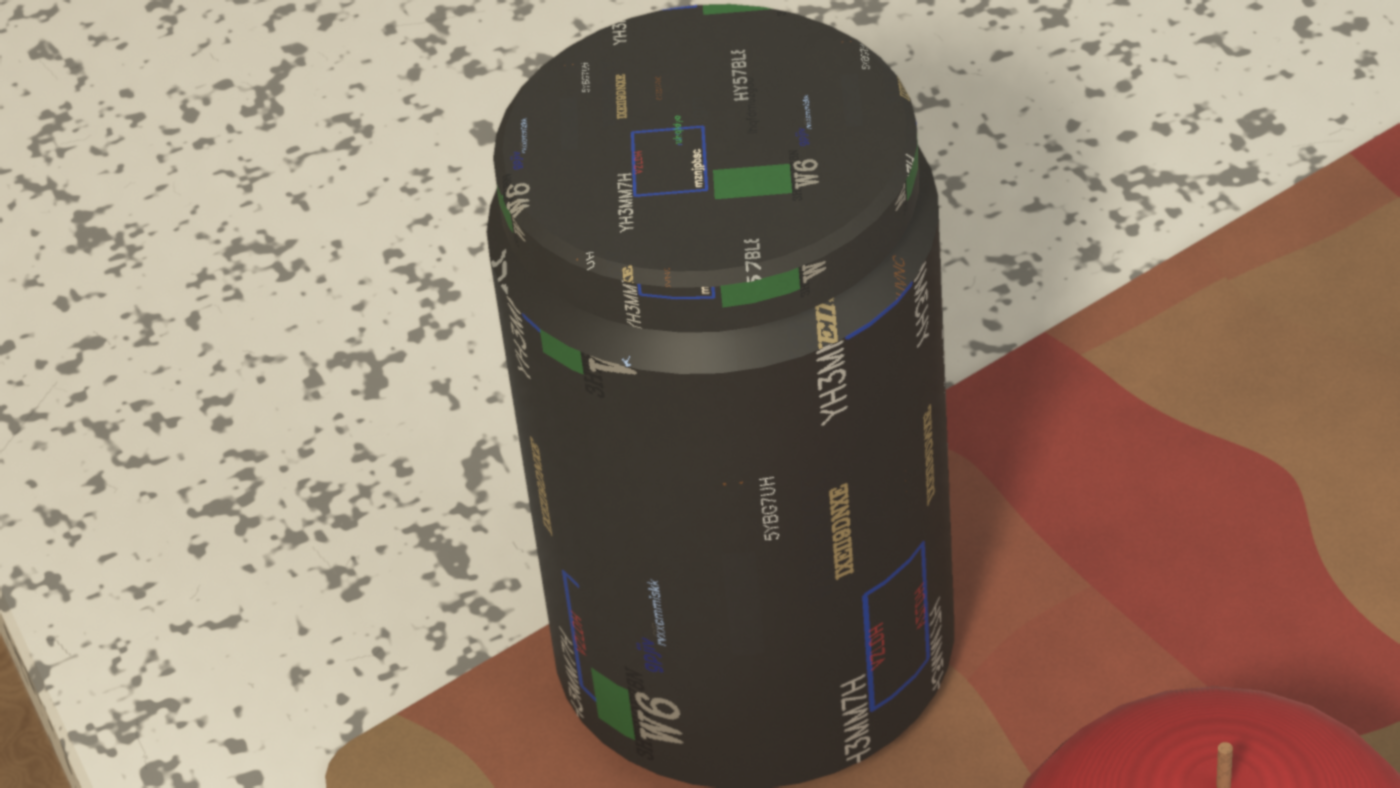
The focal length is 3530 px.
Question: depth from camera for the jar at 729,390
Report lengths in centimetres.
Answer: 63.1cm

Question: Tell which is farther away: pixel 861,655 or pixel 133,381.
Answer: pixel 133,381

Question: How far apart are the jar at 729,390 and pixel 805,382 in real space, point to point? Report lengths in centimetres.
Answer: 1.4cm

